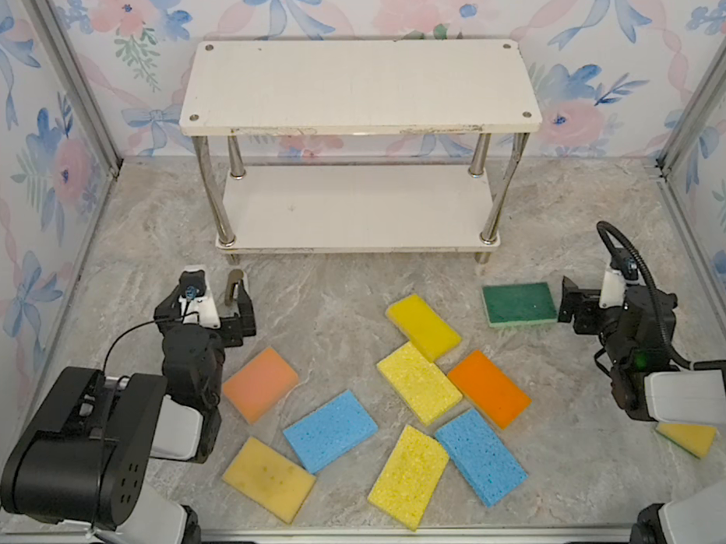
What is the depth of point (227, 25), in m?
1.02
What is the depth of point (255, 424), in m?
0.88
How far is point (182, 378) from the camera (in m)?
0.69
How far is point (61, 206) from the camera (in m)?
1.08
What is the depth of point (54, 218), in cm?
105.8
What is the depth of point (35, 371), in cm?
98.5
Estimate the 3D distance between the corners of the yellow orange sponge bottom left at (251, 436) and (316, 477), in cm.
11.1
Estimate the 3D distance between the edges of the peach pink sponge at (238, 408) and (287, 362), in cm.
9.9
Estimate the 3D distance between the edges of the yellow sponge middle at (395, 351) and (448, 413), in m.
0.12
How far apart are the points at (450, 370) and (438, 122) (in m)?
0.39
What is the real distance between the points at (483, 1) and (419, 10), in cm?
11.0
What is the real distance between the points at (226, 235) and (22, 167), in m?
0.34
